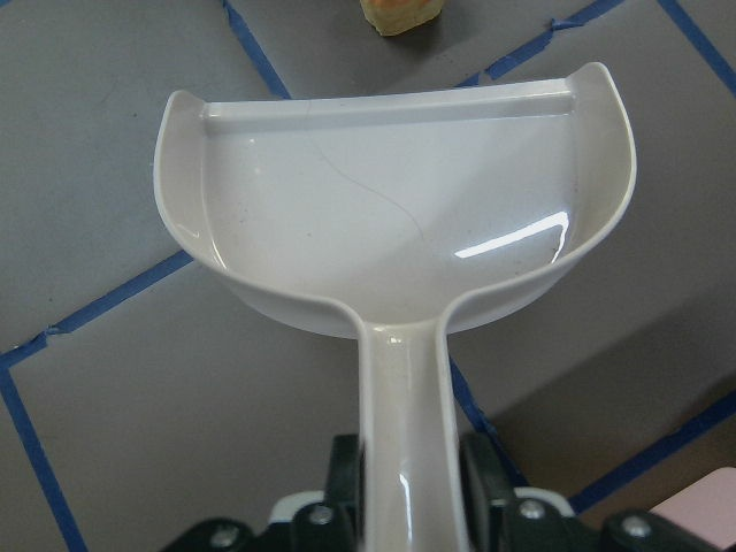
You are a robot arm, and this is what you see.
point (181, 288) depth from viewpoint ... 13 in
point (63, 369) camera depth ... 13 in
distance from camera to point (652, 474) ... 11 in
point (338, 362) observed depth ... 12 in
3D dist point (652, 474) to point (338, 362) ... 7 in
depth at point (51, 78) ... 14 in
distance from camera to point (129, 119) ... 14 in
viewer distance to point (615, 76) ... 13 in
